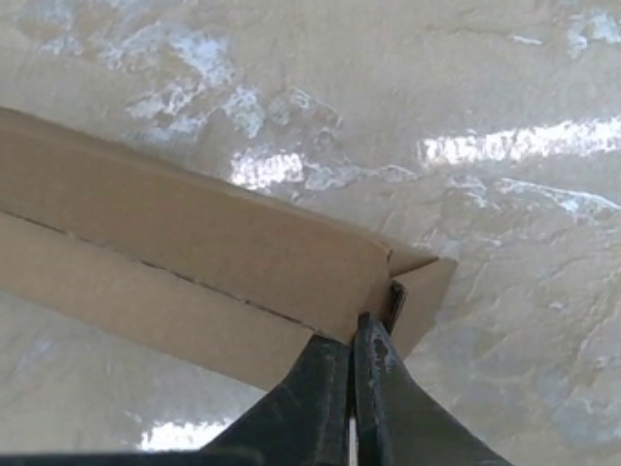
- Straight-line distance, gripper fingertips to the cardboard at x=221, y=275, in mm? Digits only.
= 30
